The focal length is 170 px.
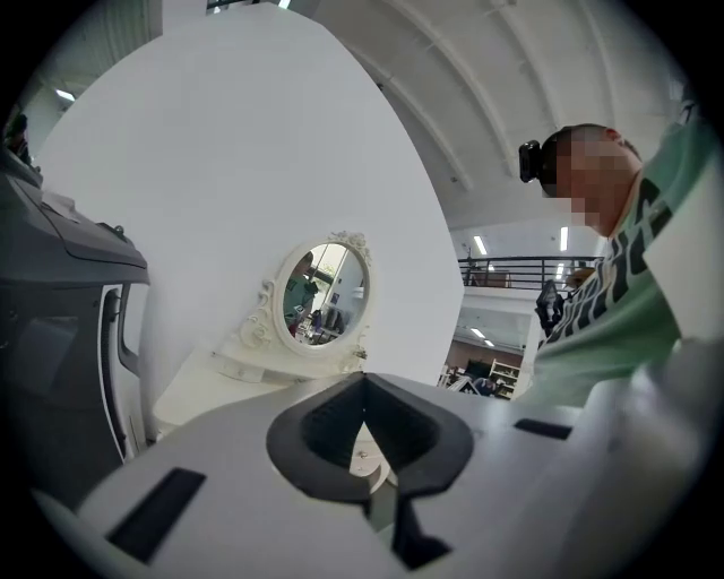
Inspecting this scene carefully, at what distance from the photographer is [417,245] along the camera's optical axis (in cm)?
132.9

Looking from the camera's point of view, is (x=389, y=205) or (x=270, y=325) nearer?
(x=270, y=325)

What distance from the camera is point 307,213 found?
0.807 m

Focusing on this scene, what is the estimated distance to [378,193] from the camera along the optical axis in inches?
41.72

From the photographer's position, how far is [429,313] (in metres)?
1.479

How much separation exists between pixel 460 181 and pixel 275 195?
5241 mm

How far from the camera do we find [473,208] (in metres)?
4.245

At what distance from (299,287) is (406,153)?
1447mm

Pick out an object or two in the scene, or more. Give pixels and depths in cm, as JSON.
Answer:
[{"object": "dressing table", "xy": [216, 389], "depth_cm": 41.5}]

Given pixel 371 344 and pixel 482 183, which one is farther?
pixel 482 183

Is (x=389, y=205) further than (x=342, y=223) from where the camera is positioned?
Yes

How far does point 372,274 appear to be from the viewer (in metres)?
1.002

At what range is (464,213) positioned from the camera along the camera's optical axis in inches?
175.47

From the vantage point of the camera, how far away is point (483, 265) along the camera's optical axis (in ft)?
12.181

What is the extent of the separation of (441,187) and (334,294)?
522.2 cm

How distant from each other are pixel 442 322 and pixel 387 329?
2.820ft

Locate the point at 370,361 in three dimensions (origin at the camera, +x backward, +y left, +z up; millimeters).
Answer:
(-1074, -73, -477)

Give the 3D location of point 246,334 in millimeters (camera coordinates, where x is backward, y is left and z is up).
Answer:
(-653, 494, -197)
